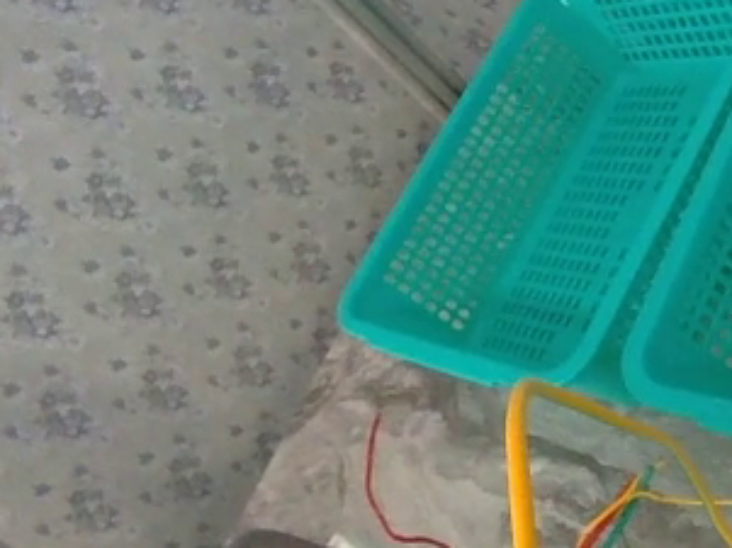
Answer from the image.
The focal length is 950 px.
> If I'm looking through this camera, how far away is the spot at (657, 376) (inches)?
18 inches.
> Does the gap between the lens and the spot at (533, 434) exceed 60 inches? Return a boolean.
False
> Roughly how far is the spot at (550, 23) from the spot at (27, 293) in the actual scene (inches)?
19 inches.
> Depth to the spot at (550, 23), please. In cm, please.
77 centimetres.
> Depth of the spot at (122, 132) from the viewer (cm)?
85 centimetres.
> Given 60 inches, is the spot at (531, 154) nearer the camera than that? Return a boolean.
True
